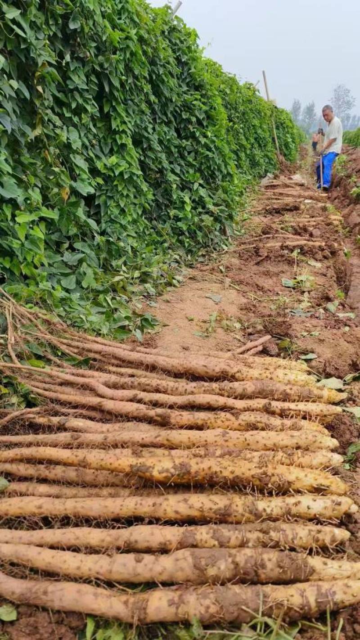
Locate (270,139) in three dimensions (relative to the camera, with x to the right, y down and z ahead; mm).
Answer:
(3611, -7194, 15906)

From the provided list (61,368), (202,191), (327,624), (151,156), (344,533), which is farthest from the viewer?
(202,191)

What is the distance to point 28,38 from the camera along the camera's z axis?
10.1 feet

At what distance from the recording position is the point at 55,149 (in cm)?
367

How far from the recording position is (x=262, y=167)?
46.0 feet

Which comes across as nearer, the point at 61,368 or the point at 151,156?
the point at 61,368

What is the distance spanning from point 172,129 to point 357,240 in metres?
3.73

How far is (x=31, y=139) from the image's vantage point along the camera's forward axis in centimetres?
341

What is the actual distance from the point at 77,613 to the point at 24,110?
11.6 ft

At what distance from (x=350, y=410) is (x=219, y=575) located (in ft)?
5.29

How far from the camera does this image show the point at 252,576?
5.36ft

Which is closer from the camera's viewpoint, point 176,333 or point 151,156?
point 176,333

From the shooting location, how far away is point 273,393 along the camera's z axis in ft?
8.73

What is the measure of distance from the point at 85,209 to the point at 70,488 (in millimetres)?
3176

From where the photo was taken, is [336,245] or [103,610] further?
[336,245]

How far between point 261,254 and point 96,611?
5791 mm

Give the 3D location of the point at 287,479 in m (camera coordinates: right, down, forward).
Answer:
(0.54, 0.80, 2.00)

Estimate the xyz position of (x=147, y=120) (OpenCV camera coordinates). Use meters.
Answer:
(-0.42, -2.59, 5.19)

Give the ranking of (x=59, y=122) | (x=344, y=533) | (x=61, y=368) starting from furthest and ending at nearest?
(x=59, y=122) > (x=61, y=368) > (x=344, y=533)

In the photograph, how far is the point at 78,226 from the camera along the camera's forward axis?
13.7 feet

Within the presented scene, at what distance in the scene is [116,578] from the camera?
164 cm

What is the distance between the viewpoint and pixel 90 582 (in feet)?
5.44

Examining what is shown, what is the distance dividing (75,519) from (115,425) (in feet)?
1.87
